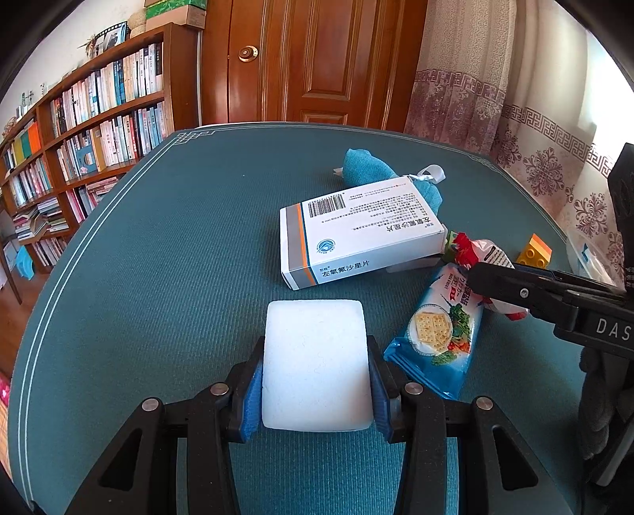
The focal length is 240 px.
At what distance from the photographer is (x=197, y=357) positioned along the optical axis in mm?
120

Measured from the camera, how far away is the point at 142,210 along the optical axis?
203mm

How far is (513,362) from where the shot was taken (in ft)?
0.425

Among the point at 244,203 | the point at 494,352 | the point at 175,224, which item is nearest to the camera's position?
the point at 494,352

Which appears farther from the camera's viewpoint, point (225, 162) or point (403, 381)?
point (225, 162)

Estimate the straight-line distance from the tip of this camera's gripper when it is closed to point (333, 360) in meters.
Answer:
0.033

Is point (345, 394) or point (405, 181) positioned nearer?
point (345, 394)

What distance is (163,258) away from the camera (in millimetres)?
164

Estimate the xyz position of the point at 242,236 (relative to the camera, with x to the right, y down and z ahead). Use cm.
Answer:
(-6.1, -3.3, 18.6)

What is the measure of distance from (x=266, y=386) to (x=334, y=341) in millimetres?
35

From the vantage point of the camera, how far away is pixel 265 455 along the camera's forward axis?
9.1 cm

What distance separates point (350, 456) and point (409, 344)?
0.213 ft

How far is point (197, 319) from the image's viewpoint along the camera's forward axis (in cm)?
13.5

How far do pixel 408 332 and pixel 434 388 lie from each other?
0.112 ft

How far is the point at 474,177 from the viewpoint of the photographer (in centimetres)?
34.7

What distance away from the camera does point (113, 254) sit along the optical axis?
0.160 m

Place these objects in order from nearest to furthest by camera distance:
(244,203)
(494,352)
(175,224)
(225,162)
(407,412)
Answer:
(407,412) → (494,352) → (175,224) → (244,203) → (225,162)

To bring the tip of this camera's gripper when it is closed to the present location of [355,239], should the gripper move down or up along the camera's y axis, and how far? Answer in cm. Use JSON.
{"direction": "up", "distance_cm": 5.8}

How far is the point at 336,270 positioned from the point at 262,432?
0.099 metres

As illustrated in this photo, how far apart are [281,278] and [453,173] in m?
0.351

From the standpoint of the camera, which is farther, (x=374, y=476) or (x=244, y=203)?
(x=244, y=203)

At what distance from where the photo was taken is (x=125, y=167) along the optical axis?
26.10 inches

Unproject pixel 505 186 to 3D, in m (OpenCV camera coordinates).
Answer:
(0.377, -0.185, 0.361)

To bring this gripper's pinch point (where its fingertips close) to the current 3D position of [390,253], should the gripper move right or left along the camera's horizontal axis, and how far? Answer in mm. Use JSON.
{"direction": "right", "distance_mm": 42}

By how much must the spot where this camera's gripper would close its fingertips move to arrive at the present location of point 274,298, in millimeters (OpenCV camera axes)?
(-27, -22, 20)

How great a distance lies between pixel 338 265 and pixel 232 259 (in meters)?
0.079

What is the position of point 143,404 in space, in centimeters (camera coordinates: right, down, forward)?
(-6.2, 4.5, 6.1)
